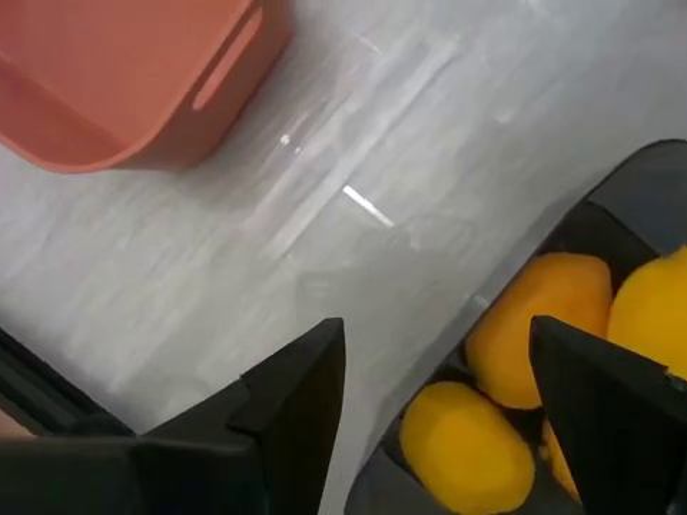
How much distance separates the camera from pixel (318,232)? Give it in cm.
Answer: 24.9 centimeters
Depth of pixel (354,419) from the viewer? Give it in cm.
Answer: 25.0 centimeters
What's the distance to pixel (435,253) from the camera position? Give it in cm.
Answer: 24.5 centimeters
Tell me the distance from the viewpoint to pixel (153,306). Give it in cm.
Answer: 25.7 centimeters
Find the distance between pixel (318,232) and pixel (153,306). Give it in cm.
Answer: 9.6 centimeters
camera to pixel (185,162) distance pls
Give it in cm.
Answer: 22.9 centimeters
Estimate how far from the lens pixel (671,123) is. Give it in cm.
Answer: 23.4 centimeters
